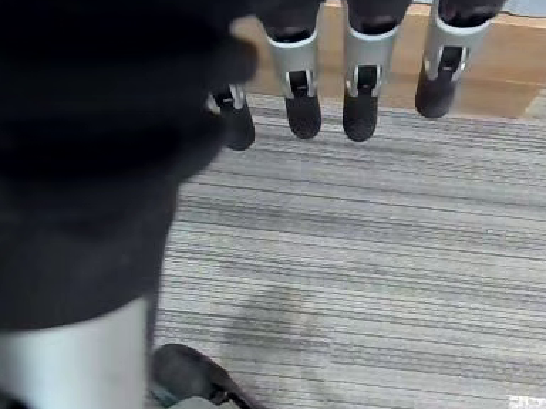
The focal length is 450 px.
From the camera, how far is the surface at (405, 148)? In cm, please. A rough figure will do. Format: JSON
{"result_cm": 67}
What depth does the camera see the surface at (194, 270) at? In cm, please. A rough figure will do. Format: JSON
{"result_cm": 60}
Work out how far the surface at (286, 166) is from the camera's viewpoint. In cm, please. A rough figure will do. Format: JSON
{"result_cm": 66}
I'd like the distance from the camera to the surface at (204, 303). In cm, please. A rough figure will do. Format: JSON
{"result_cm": 58}
